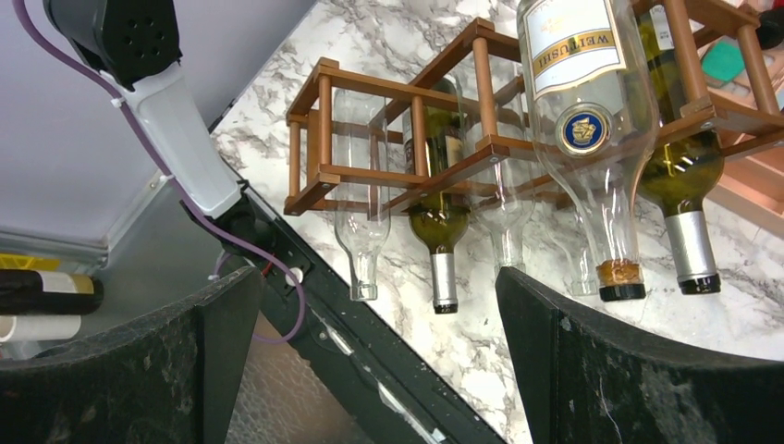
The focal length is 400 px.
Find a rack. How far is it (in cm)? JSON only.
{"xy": [711, 111], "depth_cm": 27.9}
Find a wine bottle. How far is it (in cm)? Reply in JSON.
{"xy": [681, 173], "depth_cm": 34.0}
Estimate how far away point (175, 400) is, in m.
0.091
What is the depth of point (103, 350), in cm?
7.4
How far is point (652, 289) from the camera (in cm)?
47.3
